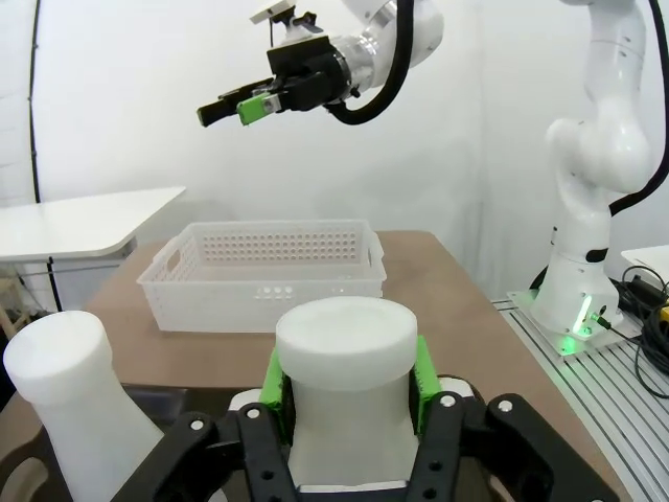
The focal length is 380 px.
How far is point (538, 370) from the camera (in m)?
0.355
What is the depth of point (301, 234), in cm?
59.4
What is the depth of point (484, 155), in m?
1.330
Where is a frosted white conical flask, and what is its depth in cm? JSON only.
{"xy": [345, 349], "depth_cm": 10.8}
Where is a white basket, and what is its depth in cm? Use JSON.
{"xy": [243, 292], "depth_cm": 40.6}
